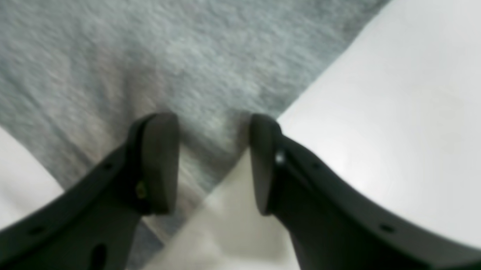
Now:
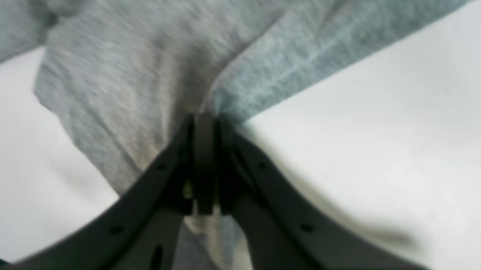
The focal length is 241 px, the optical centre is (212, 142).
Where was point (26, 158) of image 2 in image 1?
out of view
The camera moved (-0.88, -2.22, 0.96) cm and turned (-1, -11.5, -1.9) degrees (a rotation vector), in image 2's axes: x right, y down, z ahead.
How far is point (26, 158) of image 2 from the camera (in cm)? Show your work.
In image 1: out of view, so can't triangulate
Depth by eye ≈ 17.4 cm
